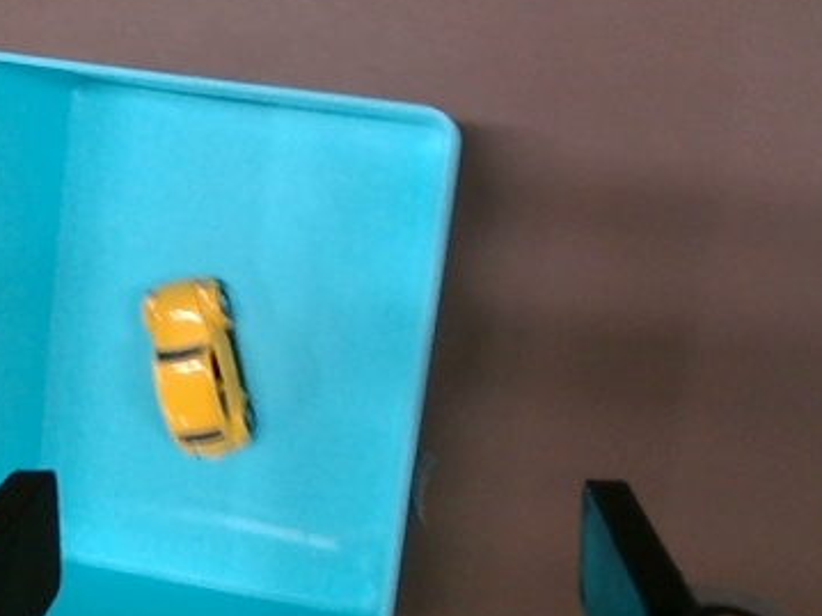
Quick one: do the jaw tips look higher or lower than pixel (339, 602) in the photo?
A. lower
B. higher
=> B. higher
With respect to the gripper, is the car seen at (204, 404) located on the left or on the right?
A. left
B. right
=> A. left
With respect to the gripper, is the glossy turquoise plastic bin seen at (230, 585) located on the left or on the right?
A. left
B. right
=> A. left
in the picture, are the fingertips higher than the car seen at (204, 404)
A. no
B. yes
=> A. no
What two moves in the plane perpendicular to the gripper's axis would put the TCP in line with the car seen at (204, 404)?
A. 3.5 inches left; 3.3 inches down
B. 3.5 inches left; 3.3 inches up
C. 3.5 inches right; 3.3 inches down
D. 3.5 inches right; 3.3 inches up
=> A. 3.5 inches left; 3.3 inches down
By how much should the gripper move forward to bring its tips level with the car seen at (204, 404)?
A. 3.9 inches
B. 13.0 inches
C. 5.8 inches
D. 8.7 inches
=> B. 13.0 inches
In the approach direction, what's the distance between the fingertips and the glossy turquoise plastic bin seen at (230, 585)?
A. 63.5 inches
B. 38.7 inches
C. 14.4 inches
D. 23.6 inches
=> C. 14.4 inches
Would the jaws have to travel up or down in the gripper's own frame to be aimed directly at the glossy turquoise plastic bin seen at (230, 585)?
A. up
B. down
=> B. down
